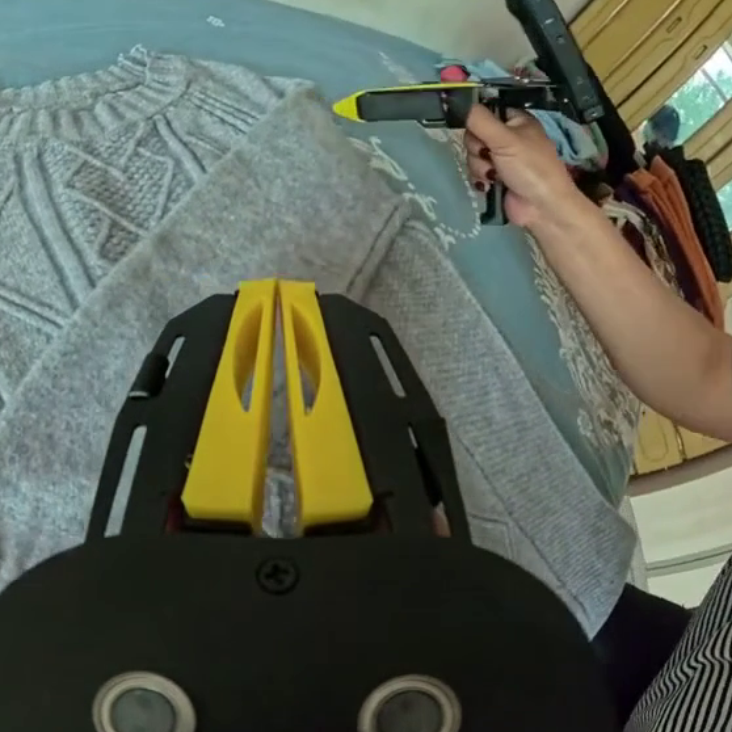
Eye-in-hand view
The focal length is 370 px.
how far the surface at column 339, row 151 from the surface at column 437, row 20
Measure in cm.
120.4 cm.
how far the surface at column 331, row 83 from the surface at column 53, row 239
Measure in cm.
60.2 cm.
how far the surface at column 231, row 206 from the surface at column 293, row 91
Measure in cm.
26.3 cm.
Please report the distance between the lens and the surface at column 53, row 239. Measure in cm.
21.9 cm.
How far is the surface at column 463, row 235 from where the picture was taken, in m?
0.628 m.
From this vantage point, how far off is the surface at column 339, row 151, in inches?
17.8 in.
